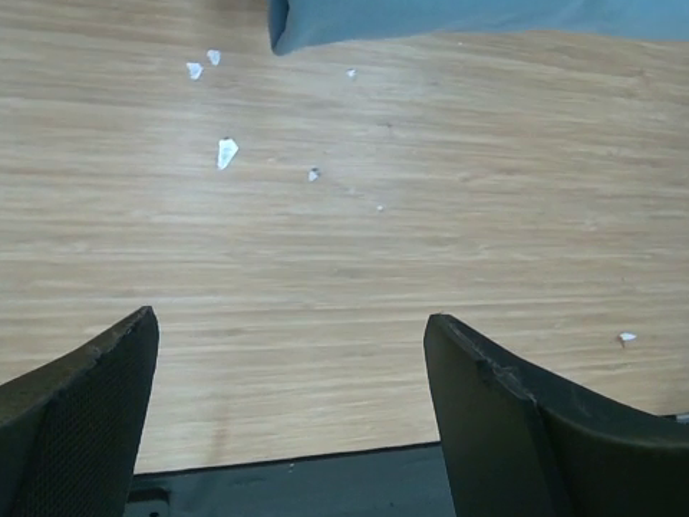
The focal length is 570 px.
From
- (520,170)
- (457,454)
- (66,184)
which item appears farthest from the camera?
(520,170)

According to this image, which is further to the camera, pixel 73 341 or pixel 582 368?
pixel 582 368

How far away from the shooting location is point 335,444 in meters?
0.405

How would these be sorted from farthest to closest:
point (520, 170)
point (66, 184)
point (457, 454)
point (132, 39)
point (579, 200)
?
point (579, 200)
point (520, 170)
point (66, 184)
point (132, 39)
point (457, 454)

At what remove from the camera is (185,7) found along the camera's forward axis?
231 mm

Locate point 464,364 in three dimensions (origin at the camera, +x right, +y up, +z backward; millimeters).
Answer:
(24, -21, -117)

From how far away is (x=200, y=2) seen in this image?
0.761 feet

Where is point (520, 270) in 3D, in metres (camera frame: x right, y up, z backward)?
(0.114, -0.008, -0.374)

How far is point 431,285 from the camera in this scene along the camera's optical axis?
0.355 m

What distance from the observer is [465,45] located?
11.06 inches

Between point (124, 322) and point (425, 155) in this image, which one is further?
point (425, 155)

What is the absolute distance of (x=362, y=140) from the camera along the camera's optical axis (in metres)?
0.289

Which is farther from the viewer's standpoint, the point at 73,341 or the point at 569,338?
the point at 569,338

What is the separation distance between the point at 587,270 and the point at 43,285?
339mm

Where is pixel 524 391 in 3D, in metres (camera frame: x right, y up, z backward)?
(0.029, -0.021, -0.092)

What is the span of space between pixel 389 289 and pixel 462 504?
229mm

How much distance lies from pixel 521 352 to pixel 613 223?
0.360 feet

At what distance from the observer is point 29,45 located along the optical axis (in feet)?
0.717

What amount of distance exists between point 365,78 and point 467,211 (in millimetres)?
106

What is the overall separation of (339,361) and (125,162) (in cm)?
18.3

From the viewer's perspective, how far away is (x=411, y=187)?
31.3 cm

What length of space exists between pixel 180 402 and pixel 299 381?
75 millimetres

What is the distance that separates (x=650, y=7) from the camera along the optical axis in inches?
11.19
